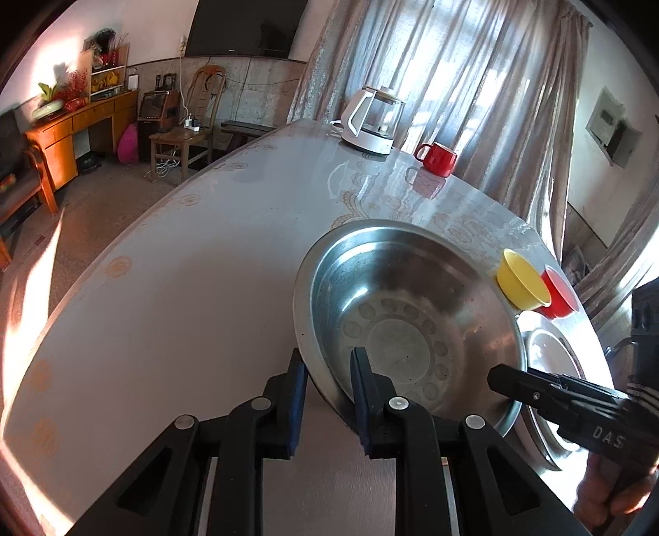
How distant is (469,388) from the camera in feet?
0.520

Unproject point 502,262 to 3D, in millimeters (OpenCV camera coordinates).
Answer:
(257, -38, 307)

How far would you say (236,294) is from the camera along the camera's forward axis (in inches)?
7.36

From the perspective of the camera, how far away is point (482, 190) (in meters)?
1.504

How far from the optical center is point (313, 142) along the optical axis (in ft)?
1.666

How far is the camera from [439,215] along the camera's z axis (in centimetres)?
41.7

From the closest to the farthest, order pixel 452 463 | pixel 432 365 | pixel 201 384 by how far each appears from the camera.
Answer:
pixel 452 463 → pixel 201 384 → pixel 432 365

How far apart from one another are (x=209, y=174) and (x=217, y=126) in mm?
1914

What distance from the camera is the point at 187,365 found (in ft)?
0.455

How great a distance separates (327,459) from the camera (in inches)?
4.94

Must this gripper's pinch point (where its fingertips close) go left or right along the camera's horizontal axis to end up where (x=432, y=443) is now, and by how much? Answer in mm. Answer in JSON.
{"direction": "right", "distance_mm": 29}

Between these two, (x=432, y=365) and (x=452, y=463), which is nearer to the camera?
(x=452, y=463)

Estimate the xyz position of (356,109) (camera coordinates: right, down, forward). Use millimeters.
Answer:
(65, -397, 458)

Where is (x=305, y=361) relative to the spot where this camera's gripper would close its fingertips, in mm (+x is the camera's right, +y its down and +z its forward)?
(-10, -2, -23)

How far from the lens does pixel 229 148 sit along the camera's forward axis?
1683 millimetres

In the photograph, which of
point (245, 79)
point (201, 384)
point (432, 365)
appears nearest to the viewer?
point (201, 384)

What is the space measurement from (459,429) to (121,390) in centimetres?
18.0

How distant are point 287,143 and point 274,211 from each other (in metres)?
0.279

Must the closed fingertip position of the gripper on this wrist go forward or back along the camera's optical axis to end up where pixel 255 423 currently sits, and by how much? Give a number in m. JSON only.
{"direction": "back", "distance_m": 0.064}

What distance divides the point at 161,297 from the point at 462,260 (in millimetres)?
243

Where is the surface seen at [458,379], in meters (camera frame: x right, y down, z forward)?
(0.102, 0.071, 0.168)

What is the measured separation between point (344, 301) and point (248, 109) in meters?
2.123

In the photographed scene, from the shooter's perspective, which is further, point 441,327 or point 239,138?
point 239,138

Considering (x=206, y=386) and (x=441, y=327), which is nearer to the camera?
(x=206, y=386)

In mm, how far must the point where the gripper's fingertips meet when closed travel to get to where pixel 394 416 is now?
64

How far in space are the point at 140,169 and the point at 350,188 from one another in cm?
230.1

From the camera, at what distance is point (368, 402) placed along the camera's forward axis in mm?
79
